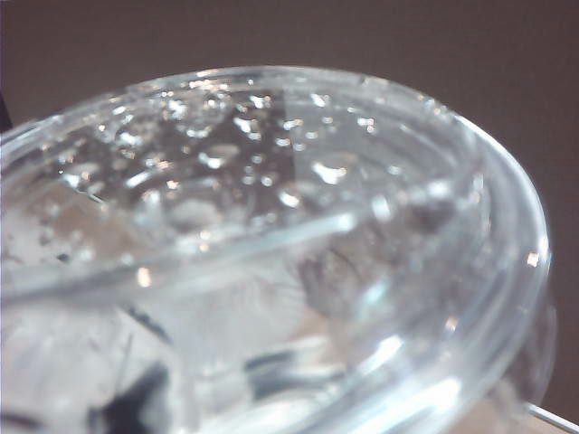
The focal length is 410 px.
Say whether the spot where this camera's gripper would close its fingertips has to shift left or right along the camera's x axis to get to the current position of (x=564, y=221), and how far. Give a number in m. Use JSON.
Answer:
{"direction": "right", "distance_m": 0.189}

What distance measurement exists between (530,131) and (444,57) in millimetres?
74

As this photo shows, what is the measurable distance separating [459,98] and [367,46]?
7.7cm

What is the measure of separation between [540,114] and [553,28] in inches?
1.98

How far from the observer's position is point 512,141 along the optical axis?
0.275 metres

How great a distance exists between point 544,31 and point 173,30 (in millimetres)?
334

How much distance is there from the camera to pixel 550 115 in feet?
0.842

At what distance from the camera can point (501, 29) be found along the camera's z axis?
251mm

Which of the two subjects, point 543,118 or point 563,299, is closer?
point 543,118

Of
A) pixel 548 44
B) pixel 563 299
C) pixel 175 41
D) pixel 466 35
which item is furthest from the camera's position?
pixel 175 41

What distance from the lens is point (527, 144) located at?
271 millimetres

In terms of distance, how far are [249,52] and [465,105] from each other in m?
0.197

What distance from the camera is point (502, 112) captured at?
27.1 centimetres

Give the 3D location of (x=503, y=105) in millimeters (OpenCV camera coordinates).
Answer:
(136, -72, 269)

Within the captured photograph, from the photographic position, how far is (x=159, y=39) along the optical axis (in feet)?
1.432

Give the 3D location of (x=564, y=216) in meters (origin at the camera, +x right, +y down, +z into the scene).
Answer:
(0.180, 0.001, 0.276)

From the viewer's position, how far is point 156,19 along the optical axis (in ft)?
1.402

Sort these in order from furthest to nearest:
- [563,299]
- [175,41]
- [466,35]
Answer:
[175,41]
[563,299]
[466,35]

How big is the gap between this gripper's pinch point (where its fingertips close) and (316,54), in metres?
0.291

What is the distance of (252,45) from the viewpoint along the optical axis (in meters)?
0.368

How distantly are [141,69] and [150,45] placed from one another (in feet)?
0.118

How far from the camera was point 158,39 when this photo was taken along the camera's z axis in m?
0.436

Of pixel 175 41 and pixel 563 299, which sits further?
pixel 175 41

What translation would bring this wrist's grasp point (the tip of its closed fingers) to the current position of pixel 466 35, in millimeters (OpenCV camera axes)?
(118, -152, 168)

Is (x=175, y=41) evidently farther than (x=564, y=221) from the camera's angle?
Yes

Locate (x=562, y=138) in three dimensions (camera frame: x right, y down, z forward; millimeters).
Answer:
(168, -48, 259)
